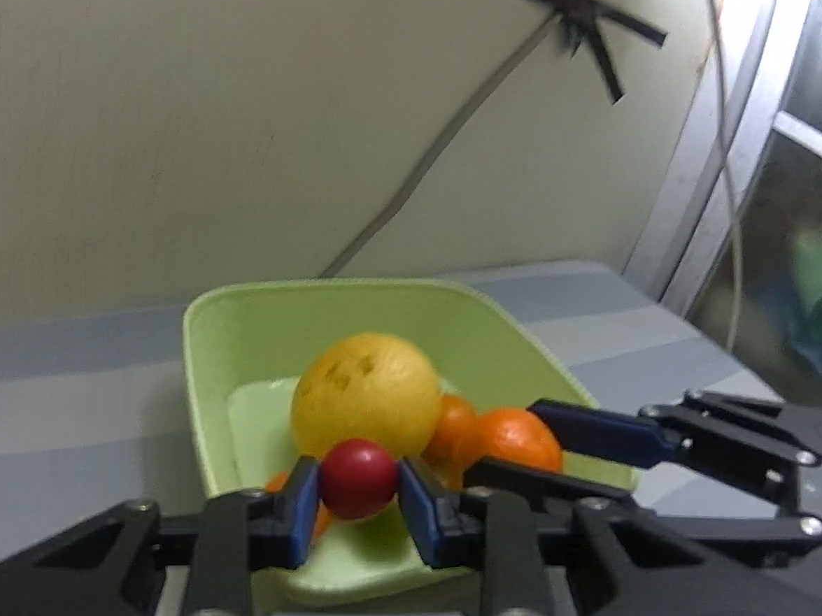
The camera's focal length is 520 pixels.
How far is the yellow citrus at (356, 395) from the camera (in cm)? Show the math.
Actual span ~ 6.0 cm
Endpoints: (294, 395), (440, 395)
Span in pixels = 440 - 294 = 146 px
Distance = focal length * actual span / span in pixels = 520 * 6.0 / 146 = 21.4 cm
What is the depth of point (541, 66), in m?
0.360
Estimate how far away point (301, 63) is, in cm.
28.3
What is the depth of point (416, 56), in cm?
31.3
